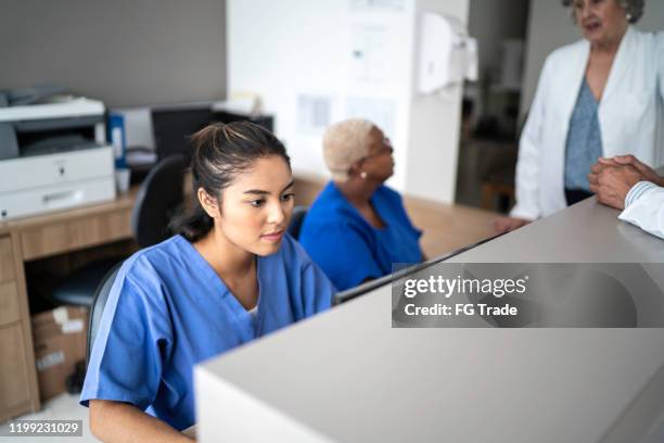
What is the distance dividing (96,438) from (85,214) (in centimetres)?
162

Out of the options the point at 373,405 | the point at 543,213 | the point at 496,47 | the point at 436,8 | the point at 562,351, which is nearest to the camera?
the point at 373,405

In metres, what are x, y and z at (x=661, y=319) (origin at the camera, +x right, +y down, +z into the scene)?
(0.38, 0.11, 0.67)

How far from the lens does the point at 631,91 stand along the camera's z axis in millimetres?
1768

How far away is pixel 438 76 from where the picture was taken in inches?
104

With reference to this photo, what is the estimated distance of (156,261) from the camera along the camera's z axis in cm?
113

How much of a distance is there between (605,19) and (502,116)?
154 inches

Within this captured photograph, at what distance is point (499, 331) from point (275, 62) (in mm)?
2882

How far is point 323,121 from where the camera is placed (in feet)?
10.1

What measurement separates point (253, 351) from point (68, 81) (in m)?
2.78

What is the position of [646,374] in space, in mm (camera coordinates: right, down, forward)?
(301, 146, 556)

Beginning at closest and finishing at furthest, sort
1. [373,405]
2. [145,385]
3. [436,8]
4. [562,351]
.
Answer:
[373,405] < [562,351] < [145,385] < [436,8]

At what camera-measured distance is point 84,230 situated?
248 cm

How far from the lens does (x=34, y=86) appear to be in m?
2.74

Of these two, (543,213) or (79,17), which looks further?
(79,17)

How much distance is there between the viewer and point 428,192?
2930 mm

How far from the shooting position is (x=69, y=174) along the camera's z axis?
8.01 ft

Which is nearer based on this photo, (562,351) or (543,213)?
(562,351)

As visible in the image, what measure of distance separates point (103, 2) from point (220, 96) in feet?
2.88

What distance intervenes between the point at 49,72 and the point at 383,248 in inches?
77.5

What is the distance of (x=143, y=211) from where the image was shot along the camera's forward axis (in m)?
2.37

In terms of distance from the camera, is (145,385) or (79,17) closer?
(145,385)

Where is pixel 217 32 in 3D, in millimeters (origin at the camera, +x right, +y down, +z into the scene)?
(-686, -1135, 3473)
